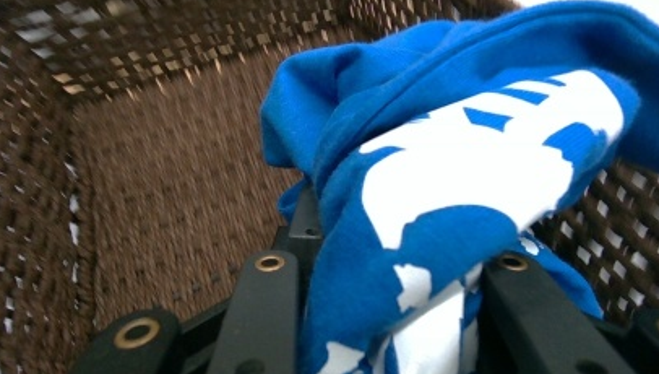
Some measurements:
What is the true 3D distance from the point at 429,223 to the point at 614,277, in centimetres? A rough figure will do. Close to 17 cm.
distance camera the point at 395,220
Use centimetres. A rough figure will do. 6 cm or so.
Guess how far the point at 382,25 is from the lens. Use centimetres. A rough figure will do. Around 29 cm.
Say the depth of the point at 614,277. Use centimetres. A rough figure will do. That's 17 cm.
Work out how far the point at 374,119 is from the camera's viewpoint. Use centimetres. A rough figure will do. I'd say 8 cm.
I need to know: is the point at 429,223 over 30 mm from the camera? yes
